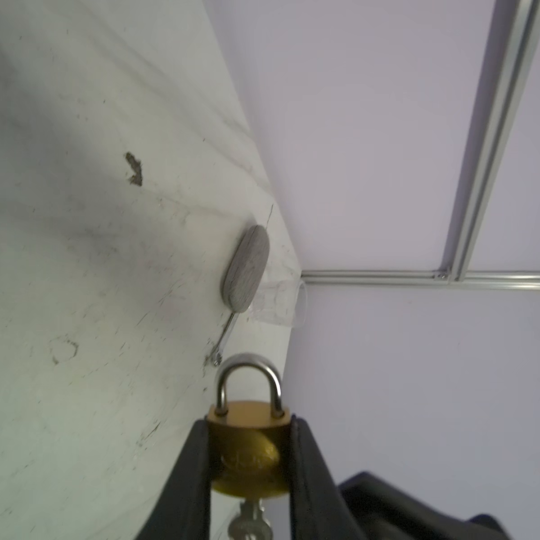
Is the brass padlock narrower than a width of 10 millimetres? (yes/no)
no

How should the silver shackle at [245, 358] be displaced, using the camera's left/right, up/down and forward/back directions, so that it sits where the brass padlock at [248, 426] is? In mm, please.
1 millimetre right / 13 millimetres down / 15 millimetres back

